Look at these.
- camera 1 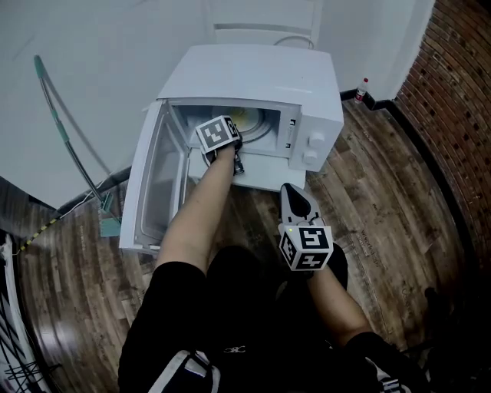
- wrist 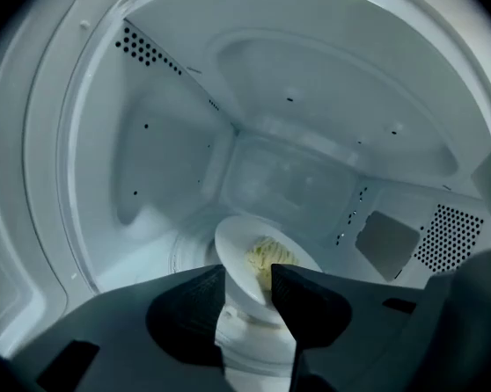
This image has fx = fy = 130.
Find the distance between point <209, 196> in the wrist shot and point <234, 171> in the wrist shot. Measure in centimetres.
7.0
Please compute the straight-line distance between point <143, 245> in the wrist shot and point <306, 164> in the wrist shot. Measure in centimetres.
27.7
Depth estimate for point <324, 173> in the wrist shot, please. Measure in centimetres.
23.3
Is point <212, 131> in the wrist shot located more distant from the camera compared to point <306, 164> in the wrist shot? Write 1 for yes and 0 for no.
0
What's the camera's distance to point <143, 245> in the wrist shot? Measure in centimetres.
11.2
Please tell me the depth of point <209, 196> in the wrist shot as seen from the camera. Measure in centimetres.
24.7
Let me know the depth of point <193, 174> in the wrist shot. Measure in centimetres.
18.9
